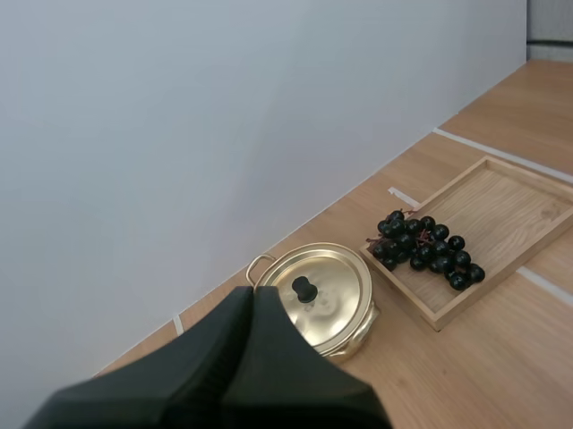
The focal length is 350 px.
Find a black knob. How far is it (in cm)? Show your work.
Location: (307, 290)
Edge pixels: (294, 280), (312, 298)
Size in the image = √((312 − 294)² + (298 − 280)²) = 25 px
Physical size ≈ 3.3 cm
Depth = focal length × physical size ÷ size in the image = 350 × 3.3 ÷ 25 = 46.2 cm
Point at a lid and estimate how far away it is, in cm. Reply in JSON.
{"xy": [320, 279], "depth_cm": 46.0}
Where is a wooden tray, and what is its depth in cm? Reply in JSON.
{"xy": [508, 210], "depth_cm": 49.1}
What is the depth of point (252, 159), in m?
0.551
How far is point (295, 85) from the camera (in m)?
0.523
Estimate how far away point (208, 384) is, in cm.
6.0
